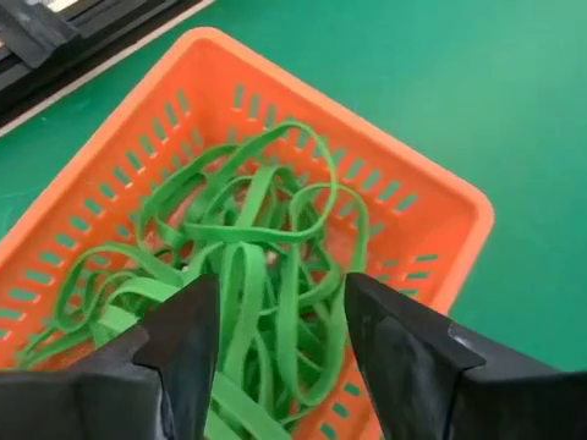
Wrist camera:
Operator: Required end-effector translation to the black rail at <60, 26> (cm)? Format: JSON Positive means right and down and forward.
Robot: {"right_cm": -9.4, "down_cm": -7.9, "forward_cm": 9.9}
